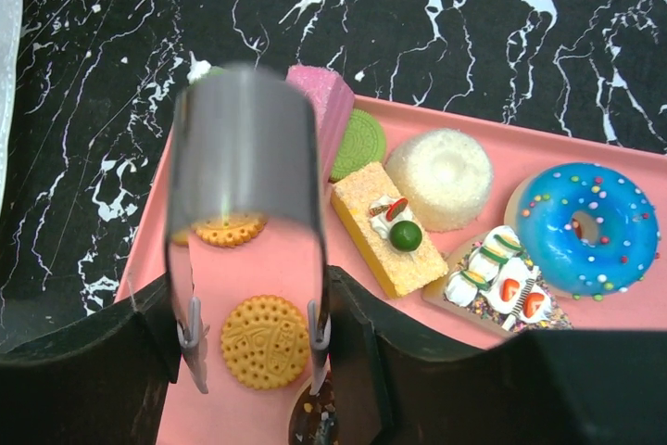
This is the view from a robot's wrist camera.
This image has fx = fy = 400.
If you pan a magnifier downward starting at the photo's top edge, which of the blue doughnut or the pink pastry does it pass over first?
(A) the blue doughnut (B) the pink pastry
B
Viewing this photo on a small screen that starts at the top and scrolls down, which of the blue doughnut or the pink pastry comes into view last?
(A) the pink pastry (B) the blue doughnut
B
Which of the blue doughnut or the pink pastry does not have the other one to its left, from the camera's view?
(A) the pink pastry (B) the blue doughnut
A
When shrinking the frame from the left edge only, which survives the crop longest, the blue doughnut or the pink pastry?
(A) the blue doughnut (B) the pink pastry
A
